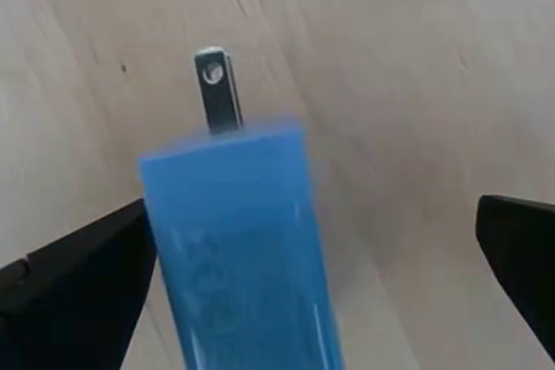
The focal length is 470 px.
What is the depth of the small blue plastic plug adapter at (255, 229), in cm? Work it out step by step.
True span ≈ 2.6 cm
Opposite edges: (157, 246), (315, 219)
Span in pixels = sqrt((315 - 157)^2 + (246 - 219)^2) = 160 px
Depth = focal length * true span / span in pixels = 470 * 2.6 / 160 = 7.6 cm
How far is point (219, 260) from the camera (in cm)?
7.4
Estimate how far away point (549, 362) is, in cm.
12.6
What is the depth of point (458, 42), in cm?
11.7
